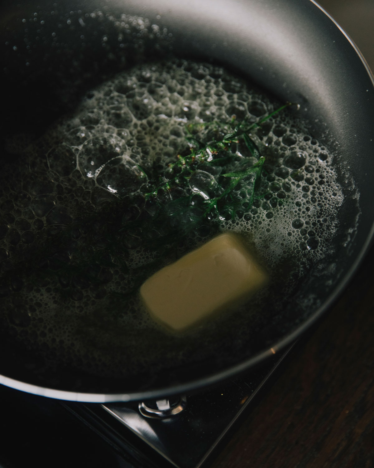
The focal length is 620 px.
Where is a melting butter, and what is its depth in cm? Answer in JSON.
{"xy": [203, 282], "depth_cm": 31.9}
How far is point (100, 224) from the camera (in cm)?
35.1
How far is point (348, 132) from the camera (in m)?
0.358
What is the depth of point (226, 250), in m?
0.325
